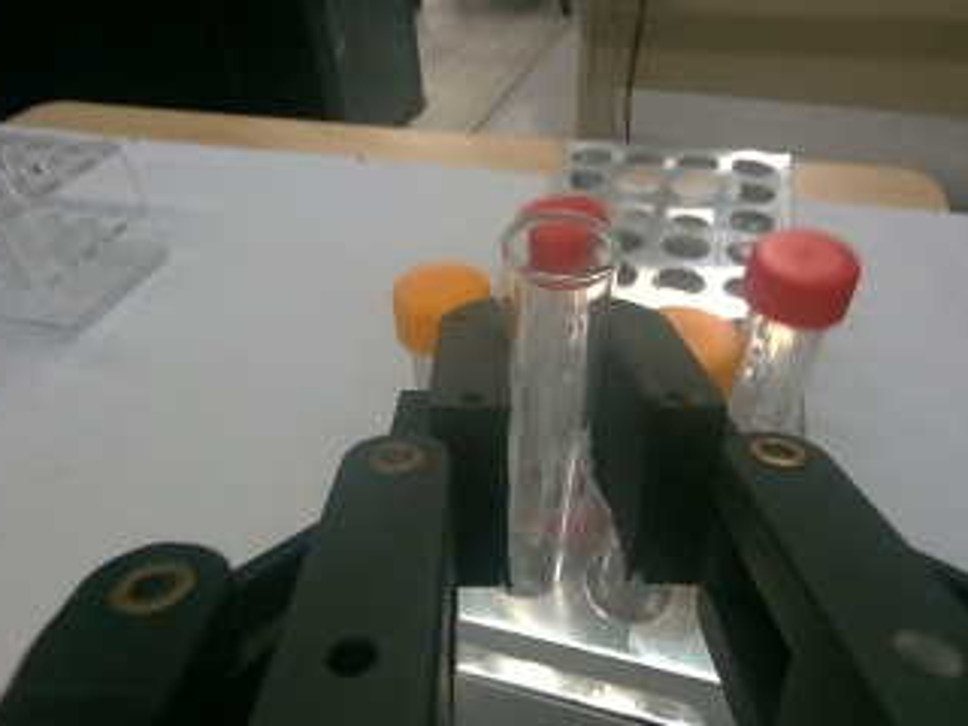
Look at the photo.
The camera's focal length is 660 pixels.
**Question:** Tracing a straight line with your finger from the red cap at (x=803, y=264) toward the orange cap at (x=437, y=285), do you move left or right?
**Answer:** Left.

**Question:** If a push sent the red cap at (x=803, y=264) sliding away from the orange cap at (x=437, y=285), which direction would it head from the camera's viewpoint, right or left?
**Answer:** Right.

